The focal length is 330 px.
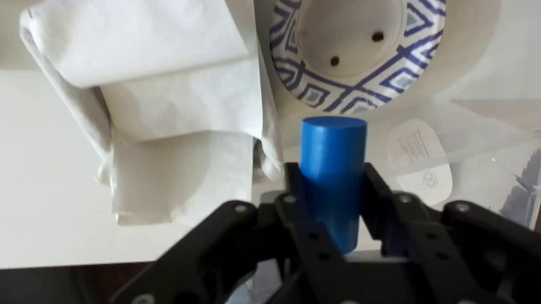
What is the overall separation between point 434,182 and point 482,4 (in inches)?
8.22

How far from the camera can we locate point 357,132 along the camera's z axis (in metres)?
0.144

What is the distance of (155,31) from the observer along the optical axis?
0.200 meters

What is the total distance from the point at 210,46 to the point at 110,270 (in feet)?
3.578

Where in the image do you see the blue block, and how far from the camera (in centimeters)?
(333, 141), 14.2 centimeters

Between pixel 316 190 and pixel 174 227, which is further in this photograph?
pixel 174 227

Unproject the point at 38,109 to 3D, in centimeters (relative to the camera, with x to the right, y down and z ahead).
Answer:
(-23.6, -4.4, 33.5)

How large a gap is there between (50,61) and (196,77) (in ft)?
0.309

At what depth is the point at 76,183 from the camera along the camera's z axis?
39.4cm

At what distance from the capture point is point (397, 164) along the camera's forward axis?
16.06 inches

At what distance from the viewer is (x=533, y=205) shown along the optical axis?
0.473 meters

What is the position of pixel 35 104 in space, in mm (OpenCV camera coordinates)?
(-236, -48, 332)

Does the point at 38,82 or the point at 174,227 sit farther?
the point at 174,227

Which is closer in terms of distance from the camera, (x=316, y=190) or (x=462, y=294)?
(x=462, y=294)

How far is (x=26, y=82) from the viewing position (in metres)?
0.318

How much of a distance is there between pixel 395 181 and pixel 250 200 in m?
0.219

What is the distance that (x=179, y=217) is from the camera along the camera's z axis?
291mm

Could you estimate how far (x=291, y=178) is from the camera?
0.483 ft
